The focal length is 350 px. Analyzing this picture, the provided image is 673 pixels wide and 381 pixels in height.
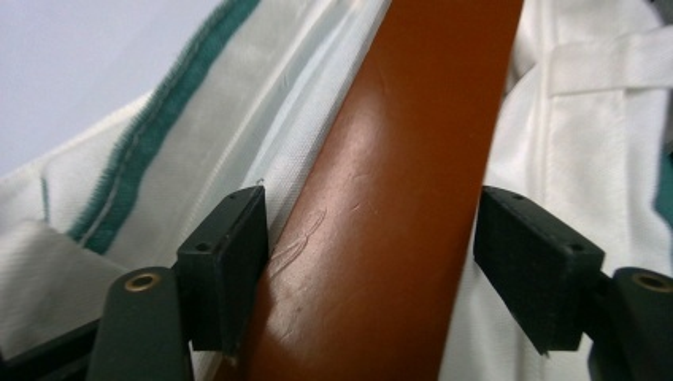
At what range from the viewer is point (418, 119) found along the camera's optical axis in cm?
9.5

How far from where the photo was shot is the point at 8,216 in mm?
157

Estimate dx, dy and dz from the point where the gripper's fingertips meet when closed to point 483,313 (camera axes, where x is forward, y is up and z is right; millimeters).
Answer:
(4, -35, 40)

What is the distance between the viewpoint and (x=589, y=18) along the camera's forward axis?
5.83 inches

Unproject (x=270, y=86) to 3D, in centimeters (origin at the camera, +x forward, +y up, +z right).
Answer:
(13.1, 4.0, -2.5)

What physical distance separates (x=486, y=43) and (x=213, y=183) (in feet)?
0.33

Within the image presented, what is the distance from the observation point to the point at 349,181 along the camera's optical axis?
96 millimetres

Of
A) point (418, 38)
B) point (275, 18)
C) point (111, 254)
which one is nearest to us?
point (111, 254)

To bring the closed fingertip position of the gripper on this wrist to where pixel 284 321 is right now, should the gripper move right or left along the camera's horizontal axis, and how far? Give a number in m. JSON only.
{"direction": "left", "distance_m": 0.021}

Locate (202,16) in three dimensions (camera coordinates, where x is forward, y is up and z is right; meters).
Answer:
(0.210, 0.107, -0.083)

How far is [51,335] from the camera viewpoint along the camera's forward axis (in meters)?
0.06

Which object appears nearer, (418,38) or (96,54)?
(418,38)

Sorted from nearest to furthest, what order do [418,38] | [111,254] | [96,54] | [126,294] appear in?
[126,294] → [111,254] → [418,38] → [96,54]

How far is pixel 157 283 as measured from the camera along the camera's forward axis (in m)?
0.06

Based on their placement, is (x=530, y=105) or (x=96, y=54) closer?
(x=530, y=105)

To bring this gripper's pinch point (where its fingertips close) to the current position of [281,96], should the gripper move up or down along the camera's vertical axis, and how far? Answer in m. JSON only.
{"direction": "up", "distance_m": 0.044}

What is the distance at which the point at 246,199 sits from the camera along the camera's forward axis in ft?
0.29

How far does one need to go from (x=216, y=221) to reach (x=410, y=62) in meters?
0.07

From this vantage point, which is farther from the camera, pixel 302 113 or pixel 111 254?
pixel 302 113

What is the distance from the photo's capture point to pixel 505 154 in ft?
0.46

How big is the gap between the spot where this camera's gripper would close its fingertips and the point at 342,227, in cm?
2.0

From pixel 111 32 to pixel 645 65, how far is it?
271 millimetres

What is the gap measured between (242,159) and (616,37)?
0.524 feet

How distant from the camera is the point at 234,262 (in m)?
0.07

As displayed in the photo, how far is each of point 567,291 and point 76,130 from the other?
216 millimetres

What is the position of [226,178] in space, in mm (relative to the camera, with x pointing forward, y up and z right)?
(120, 4, -39)

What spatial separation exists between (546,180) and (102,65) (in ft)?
0.77
